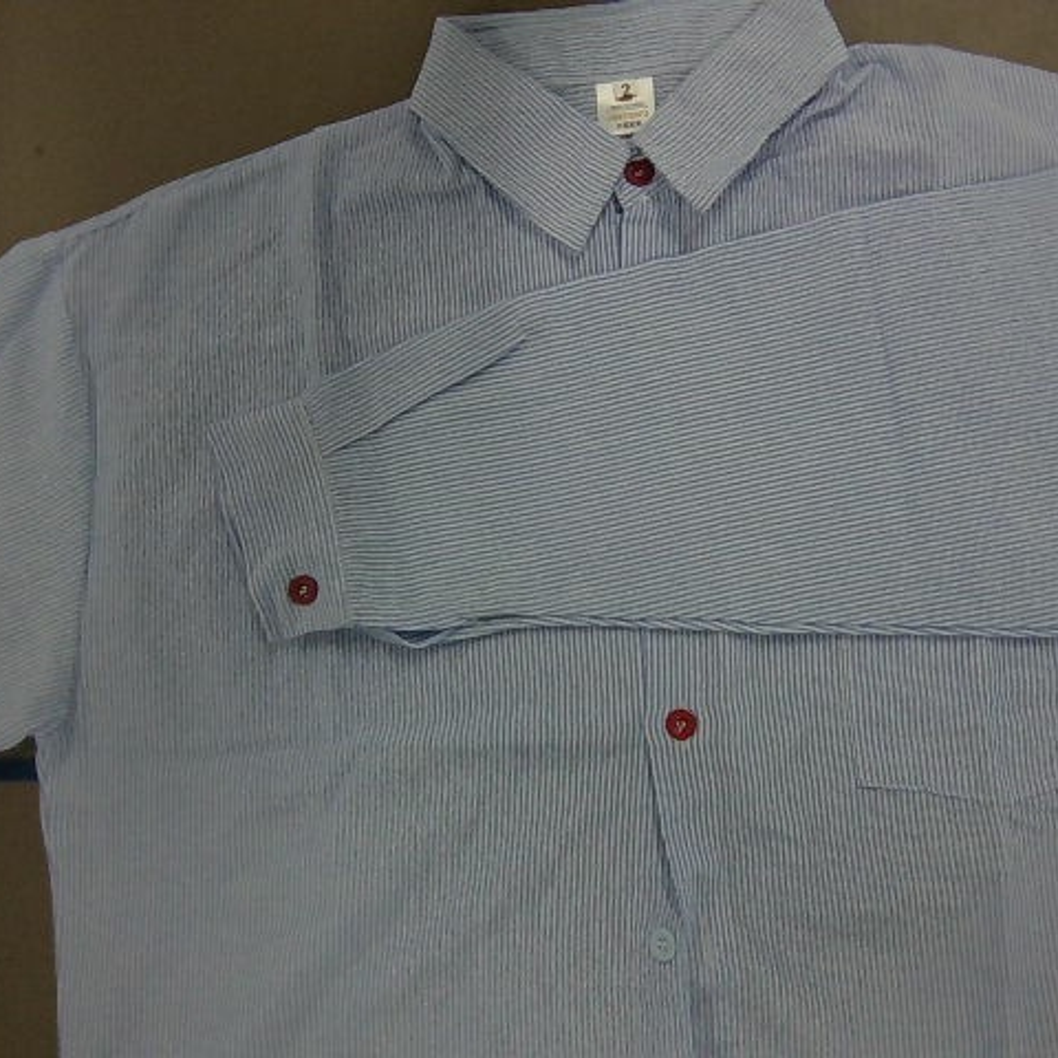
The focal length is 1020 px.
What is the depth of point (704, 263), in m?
0.442
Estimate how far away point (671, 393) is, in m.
0.438
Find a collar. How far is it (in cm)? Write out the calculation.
Pixel: (759, 56)
Endpoints: (445, 139), (798, 107)
Size in pixels = √((798 − 445)² + (139 − 107)²) = 354 px
Physical size ≈ 15.4 cm
Depth = focal length × physical size ÷ size in pixels = 1020 × 15.4 ÷ 354 = 44.4 cm
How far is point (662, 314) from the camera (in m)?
0.441
